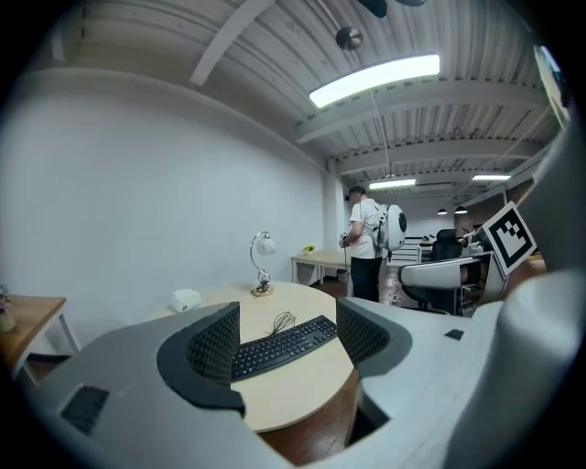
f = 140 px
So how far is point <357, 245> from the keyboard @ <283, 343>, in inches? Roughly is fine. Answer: 47
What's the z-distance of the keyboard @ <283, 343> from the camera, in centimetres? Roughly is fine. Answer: 39
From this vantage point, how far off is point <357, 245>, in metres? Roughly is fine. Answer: 1.33
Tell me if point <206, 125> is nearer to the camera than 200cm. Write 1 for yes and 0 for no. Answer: 1
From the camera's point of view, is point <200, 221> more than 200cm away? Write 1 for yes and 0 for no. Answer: 0
